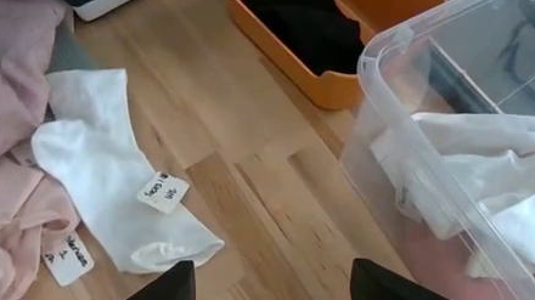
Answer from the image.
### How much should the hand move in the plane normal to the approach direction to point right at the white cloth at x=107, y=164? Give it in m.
left by 0.14 m, down by 0.03 m

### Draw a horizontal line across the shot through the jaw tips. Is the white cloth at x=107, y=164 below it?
no

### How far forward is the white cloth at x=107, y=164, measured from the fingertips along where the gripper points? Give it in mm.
about 259 mm

